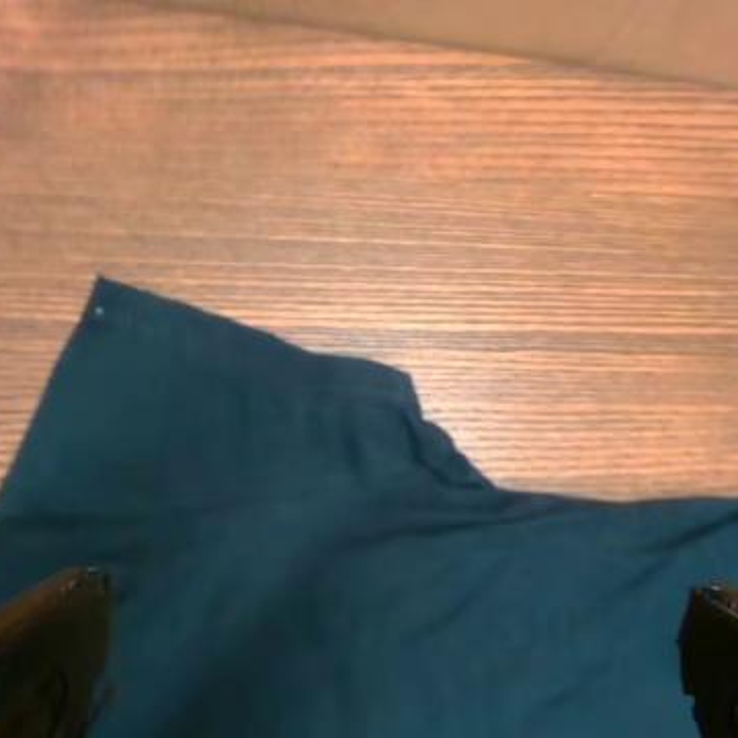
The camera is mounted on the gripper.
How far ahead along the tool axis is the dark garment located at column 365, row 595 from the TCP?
0.134 m in the pointing direction.
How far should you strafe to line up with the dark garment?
Approximately 0.014 m to the left.
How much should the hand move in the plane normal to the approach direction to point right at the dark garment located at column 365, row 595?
It's 0.014 m to the left and 0.131 m down.
